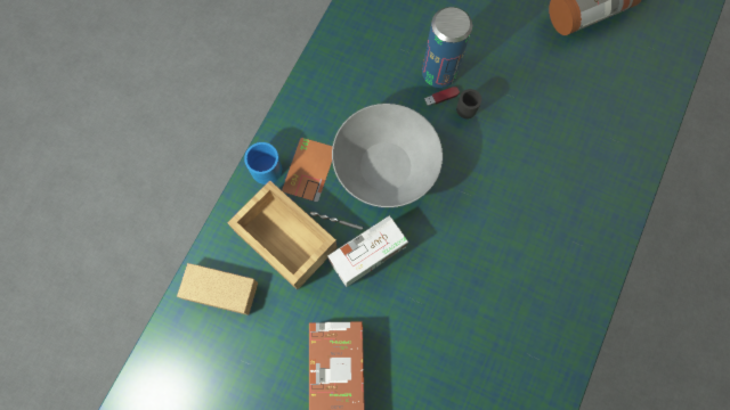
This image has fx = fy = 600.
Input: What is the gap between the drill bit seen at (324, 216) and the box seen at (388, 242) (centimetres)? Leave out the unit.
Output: 1
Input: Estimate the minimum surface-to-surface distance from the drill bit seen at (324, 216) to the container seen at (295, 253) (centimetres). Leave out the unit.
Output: 1
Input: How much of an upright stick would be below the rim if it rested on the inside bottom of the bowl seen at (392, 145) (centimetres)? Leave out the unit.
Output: 5
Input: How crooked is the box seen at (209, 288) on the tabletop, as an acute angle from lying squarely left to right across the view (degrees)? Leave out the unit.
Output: 13
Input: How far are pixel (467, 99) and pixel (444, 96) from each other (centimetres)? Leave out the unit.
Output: 3
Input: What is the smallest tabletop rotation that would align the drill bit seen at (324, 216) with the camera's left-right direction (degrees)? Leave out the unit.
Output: 17
